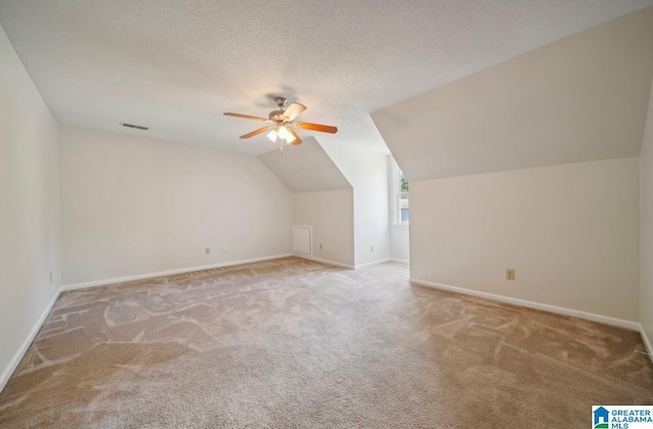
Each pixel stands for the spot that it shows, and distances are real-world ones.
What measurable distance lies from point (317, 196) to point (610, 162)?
14.4ft

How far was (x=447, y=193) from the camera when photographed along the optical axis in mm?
3611

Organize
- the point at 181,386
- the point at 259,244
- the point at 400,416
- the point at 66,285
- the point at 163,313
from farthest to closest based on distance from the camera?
the point at 259,244 → the point at 66,285 → the point at 163,313 → the point at 181,386 → the point at 400,416

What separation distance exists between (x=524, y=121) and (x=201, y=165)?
5.01m

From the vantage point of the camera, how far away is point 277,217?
6.06 meters

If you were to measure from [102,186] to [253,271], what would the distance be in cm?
274

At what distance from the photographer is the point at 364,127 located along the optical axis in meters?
3.75

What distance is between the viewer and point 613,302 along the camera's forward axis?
2.46m

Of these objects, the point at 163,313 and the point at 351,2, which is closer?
the point at 351,2

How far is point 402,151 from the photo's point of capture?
3539 mm

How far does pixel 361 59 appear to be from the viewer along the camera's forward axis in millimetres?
2084

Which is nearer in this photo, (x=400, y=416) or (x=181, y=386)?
(x=400, y=416)

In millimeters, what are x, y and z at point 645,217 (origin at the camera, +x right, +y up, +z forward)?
(2744, -22, 2156)

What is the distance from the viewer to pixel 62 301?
10.6ft

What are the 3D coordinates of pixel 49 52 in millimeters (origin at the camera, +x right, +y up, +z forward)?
(-2193, 1280, 1983)

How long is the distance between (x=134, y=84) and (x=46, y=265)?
2331mm

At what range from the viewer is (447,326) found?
2479mm

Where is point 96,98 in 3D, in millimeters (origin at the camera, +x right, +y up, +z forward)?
(-2582, 1300, 2812)

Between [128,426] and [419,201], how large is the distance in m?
3.85

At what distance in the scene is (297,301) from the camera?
10.5 ft

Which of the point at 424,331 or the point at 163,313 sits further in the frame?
the point at 163,313

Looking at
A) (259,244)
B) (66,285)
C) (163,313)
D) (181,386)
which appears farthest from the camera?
(259,244)

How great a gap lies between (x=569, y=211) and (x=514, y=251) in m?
0.68
